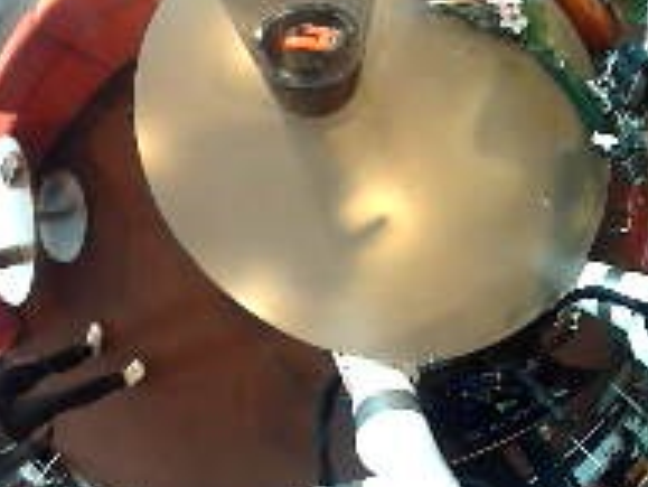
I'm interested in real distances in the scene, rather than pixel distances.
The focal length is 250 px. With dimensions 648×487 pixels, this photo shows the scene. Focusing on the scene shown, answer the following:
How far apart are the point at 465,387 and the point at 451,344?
20.1cm

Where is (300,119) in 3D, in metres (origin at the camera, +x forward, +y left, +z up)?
(0.303, 0.028, 0.162)

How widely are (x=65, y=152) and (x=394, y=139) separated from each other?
6.113 feet

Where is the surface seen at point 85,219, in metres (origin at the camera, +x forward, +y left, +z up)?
(1.040, 1.346, 0.118)

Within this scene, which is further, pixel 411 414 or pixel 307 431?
pixel 307 431

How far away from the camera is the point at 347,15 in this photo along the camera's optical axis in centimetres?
12.6

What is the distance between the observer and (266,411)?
1.21 m

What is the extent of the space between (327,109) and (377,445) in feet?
1.28

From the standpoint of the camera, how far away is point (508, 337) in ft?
1.40

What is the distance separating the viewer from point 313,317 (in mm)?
342

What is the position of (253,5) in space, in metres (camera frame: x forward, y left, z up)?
(0.103, 0.036, 0.137)

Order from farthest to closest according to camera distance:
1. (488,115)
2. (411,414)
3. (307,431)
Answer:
(307,431), (488,115), (411,414)

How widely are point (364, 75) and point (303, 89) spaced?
0.14m

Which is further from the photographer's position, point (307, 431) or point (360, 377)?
point (307, 431)

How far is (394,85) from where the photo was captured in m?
0.30

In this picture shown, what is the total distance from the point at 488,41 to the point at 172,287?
1.43 m

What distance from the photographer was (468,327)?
34.9 cm

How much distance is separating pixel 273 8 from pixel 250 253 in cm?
27.8

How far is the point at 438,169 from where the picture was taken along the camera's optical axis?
0.32 metres

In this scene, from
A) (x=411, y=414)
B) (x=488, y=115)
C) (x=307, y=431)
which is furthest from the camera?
(x=307, y=431)

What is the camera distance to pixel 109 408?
1.27 m

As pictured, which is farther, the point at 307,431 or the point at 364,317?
the point at 307,431

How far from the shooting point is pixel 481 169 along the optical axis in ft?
1.04
